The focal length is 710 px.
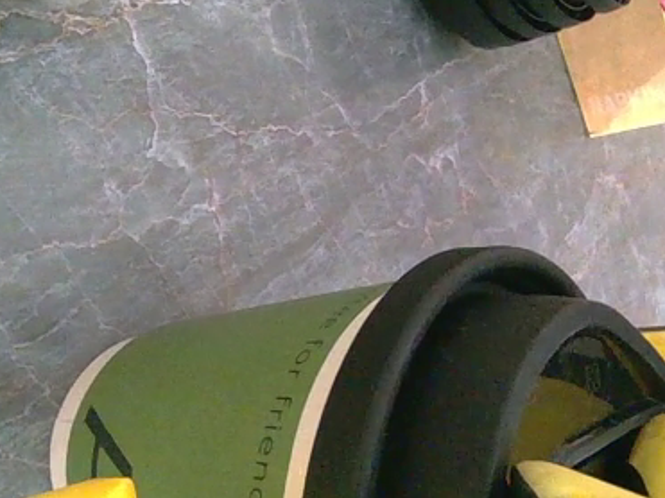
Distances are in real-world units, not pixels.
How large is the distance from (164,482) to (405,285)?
5.6 cm

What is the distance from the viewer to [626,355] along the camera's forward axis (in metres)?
0.13

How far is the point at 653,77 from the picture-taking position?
0.38 m

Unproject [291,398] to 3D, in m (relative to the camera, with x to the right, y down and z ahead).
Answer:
(-0.006, 0.023, 0.107)

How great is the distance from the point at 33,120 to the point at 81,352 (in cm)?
5.9

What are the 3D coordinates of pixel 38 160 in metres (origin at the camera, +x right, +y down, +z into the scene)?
(-0.073, -0.022, 0.173)

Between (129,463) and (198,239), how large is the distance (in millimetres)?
85

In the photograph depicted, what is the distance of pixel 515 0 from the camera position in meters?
0.27

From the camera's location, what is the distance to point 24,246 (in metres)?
0.17

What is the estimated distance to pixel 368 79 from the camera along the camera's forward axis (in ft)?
0.89

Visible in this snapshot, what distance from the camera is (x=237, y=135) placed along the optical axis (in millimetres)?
221

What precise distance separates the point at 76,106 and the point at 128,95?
17 millimetres

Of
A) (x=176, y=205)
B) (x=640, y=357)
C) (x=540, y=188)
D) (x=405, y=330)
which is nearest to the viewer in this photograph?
(x=405, y=330)

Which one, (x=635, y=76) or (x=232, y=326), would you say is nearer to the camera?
(x=232, y=326)

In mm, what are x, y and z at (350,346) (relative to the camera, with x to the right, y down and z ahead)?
(3, 15, 107)

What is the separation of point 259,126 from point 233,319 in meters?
0.10

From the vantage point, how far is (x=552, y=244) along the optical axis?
1.227 ft

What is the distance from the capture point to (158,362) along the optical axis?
0.481 feet

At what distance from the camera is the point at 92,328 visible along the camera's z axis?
180 mm

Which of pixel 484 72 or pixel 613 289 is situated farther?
pixel 613 289

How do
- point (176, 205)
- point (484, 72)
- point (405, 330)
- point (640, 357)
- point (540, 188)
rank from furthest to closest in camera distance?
point (540, 188) → point (484, 72) → point (176, 205) → point (640, 357) → point (405, 330)

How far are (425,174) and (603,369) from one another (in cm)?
17.3
